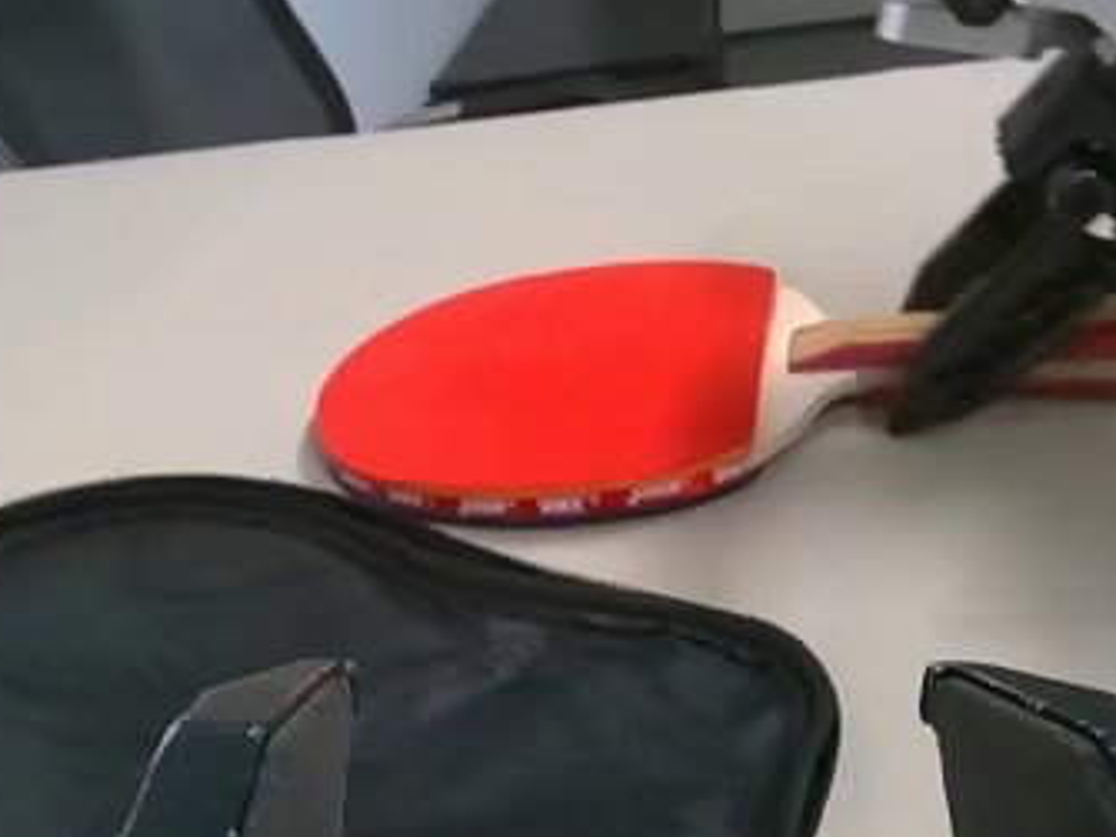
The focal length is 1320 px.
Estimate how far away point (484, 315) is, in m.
0.454
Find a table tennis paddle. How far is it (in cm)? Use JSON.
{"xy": [607, 388], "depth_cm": 40.1}
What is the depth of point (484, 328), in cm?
44.7
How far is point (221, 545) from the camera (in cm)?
36.4
